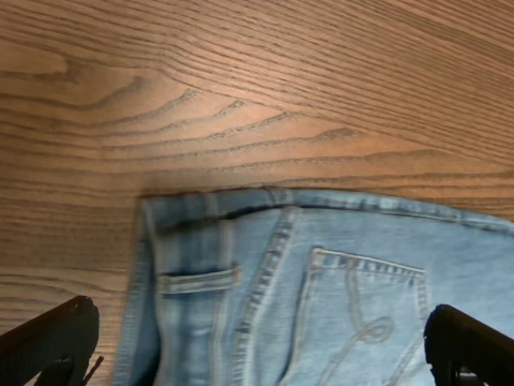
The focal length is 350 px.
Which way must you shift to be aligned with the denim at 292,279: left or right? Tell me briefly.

Going by the photo, right.

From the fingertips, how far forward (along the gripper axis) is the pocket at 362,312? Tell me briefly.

0.144 metres.

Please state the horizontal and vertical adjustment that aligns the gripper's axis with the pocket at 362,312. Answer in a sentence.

Move the gripper 0.081 metres to the right and 0.142 metres down.

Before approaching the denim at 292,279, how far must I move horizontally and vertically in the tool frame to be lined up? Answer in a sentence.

In gripper coordinates, pointing the fingers straight at the denim at 292,279 calls for a shift of 0.022 metres to the right and 0.101 metres down.

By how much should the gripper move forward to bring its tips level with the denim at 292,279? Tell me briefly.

Roughly 0.137 metres.

